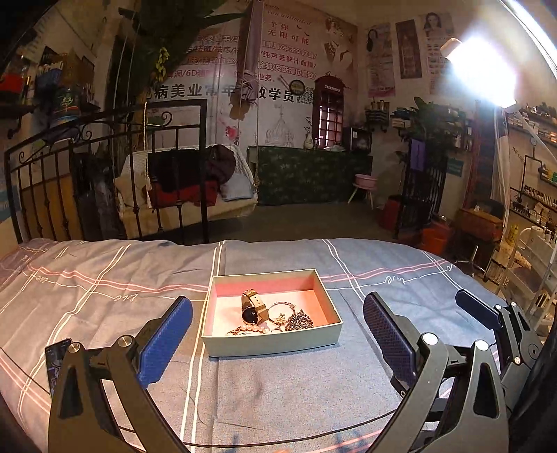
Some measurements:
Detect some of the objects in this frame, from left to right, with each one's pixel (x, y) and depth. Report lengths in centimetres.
1. gold watch: [254, 312], 35.2 cm
2. gold bracelet: [281, 320], 34.1 cm
3. pink stool: [367, 183], 274.0 cm
4. orange bucket: [434, 241], 174.9 cm
5. green potted plant: [439, 131], 182.7 cm
6. orange bucket: [444, 230], 178.2 cm

